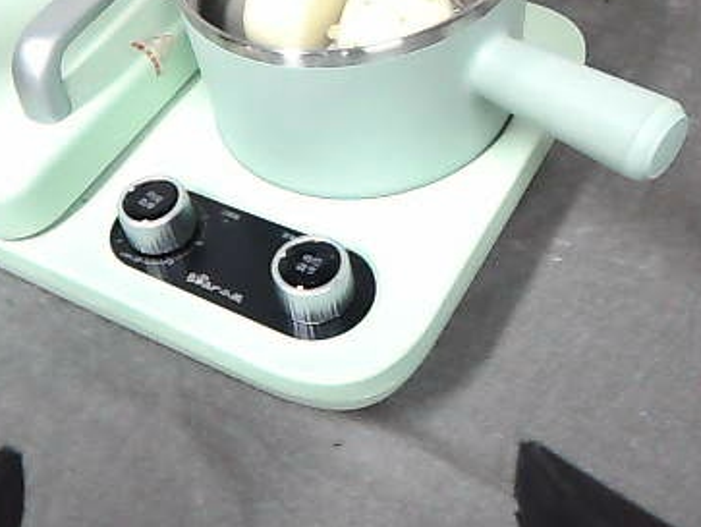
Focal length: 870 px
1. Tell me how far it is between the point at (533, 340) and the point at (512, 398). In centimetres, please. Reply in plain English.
It's about 3.3 cm.
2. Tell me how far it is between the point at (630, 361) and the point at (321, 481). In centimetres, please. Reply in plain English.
It's about 14.8 cm.
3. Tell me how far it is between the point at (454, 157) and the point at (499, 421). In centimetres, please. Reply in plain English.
It's about 11.9 cm.
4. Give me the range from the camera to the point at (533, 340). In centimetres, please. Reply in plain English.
Somewhere near 41.5 cm.
